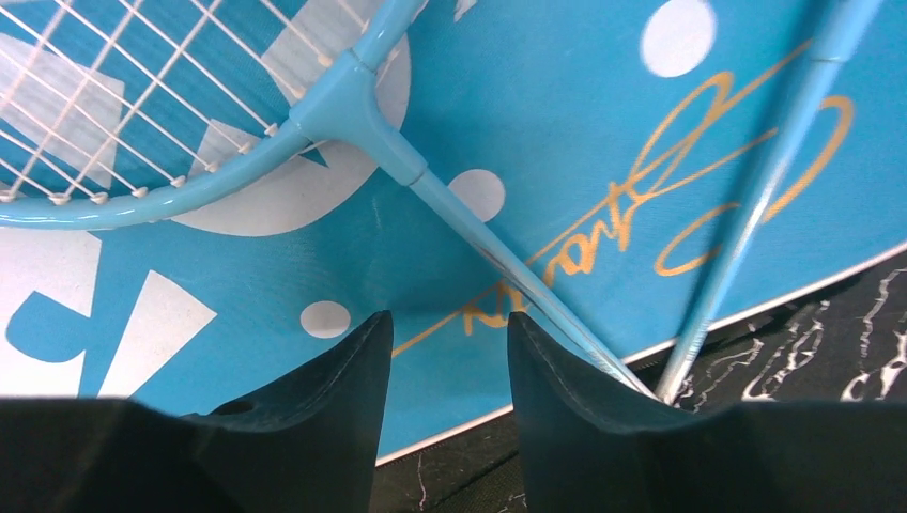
Question: Report fingertip-to-bag @ (578, 107) range. Measure in m. Roughly is fine.
Answer: 0.07

